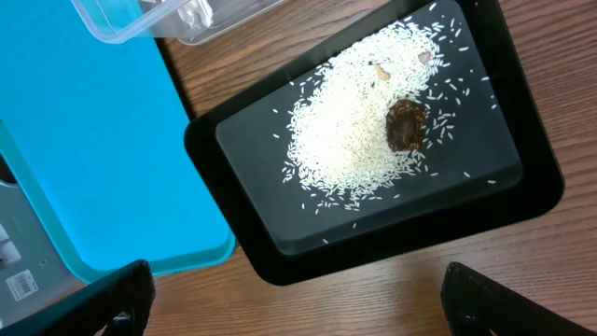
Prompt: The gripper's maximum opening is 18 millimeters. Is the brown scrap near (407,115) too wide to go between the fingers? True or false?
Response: true

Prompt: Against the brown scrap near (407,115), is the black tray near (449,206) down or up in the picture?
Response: down

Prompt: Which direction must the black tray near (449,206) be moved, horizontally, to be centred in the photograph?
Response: left

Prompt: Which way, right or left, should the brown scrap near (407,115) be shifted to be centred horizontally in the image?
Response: left

